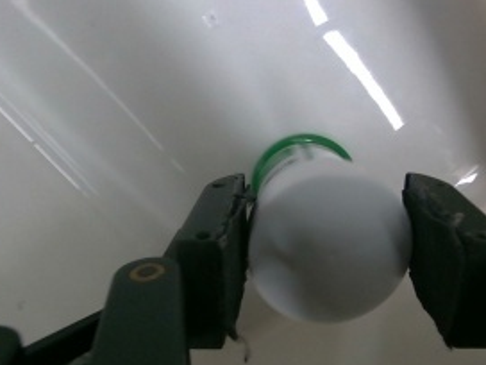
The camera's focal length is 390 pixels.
the white ball physical width - 3.6 cm.
the white ball z-depth - 8.5 cm.
